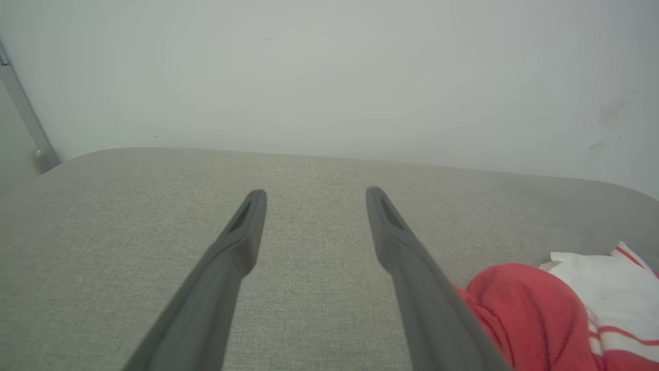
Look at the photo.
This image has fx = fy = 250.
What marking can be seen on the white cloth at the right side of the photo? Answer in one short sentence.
The white cloth has red stripes on it.

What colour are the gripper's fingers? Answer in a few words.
Dark grey

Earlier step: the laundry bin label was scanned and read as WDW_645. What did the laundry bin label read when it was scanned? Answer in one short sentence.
The laundry bin label read WDW_645.

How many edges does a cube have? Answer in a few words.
Twelve edges

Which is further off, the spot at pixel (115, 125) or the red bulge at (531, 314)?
the spot at pixel (115, 125)

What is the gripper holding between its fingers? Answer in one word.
Nothing

